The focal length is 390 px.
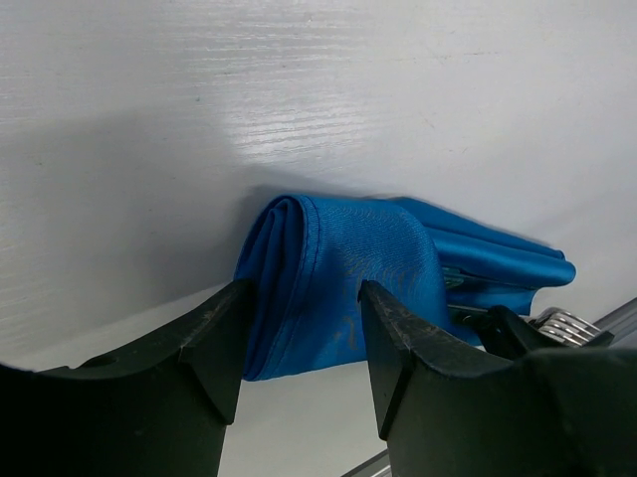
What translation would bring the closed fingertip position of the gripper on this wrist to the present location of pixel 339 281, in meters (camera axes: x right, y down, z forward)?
(0.013, -0.001, 0.006)

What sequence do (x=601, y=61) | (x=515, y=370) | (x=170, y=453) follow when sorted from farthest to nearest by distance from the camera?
(x=601, y=61)
(x=170, y=453)
(x=515, y=370)

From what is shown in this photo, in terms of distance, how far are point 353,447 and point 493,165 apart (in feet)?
0.763

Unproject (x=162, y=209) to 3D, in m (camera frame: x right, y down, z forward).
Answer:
(-0.052, -0.011, 0.126)

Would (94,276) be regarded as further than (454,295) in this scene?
No

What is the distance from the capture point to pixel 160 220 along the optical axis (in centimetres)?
12.8

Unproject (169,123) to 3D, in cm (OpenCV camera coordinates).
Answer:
(-4.5, -3.6, 11.4)

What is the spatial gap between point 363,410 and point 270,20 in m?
0.250

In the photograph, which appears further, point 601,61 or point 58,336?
point 601,61

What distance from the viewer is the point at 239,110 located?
12.3 centimetres

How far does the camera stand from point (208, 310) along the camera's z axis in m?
0.108

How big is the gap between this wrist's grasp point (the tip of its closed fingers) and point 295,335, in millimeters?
21

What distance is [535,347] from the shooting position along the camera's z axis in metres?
0.222

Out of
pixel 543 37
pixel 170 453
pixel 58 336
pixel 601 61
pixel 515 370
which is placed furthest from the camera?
pixel 601 61

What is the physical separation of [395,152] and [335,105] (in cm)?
3.8

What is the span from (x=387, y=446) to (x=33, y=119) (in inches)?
4.77

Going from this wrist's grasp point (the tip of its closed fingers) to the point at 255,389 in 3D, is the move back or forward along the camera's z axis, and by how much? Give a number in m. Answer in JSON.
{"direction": "forward", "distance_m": 0.051}

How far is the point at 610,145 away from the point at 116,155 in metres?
0.293

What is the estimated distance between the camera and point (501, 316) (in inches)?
9.27

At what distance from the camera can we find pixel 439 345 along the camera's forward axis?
0.269ft

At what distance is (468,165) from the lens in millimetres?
193

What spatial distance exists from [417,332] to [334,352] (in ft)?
0.276

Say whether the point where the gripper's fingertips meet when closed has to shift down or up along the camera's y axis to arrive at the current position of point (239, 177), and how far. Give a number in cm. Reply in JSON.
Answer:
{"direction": "up", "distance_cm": 3.9}

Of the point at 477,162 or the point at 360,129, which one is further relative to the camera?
the point at 477,162

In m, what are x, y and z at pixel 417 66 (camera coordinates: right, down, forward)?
(0.037, -0.068, 0.147)

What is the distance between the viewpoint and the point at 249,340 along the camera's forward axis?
0.491ft

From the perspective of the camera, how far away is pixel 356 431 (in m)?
0.289
